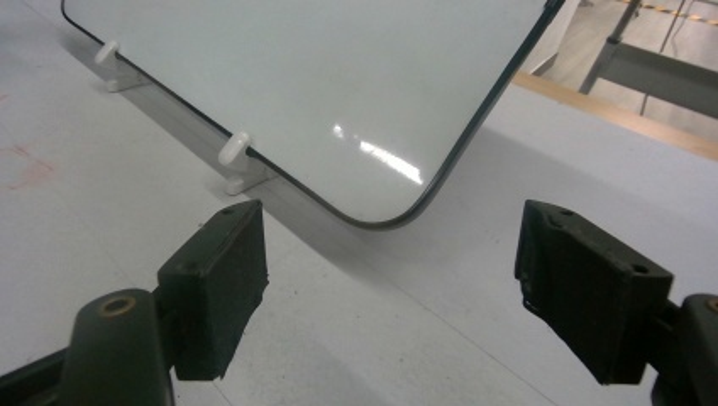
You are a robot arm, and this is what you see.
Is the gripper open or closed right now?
It's open
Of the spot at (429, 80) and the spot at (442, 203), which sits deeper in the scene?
spot at (442, 203)
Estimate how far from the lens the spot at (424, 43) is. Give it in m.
0.192
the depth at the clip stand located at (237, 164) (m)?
0.217
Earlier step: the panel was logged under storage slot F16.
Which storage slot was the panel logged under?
The panel was logged under storage slot F16.
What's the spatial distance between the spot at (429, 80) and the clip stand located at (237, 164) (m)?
0.118
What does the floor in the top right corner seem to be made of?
It looks like wood or a wood-effect covering.
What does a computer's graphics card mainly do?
Renders images for the display
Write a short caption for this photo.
A black two-fingered gripper reaches toward a glossy, dark-edged panel held up by small white supports on a pale surface.
